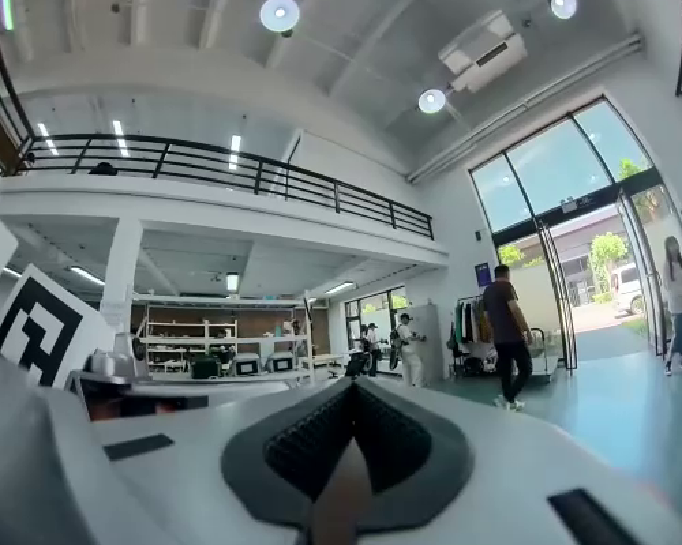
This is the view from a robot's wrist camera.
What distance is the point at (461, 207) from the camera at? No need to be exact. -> approx. 161 inches
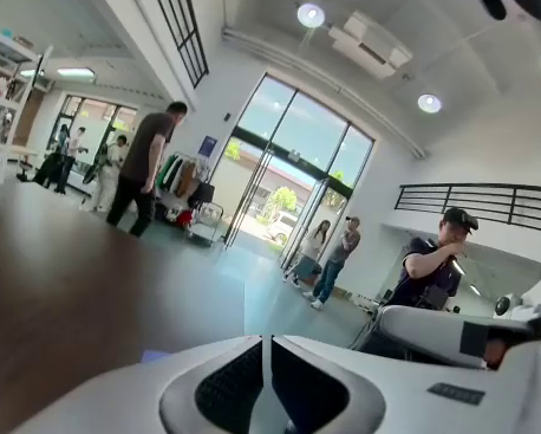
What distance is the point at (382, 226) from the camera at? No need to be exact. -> approx. 186 inches
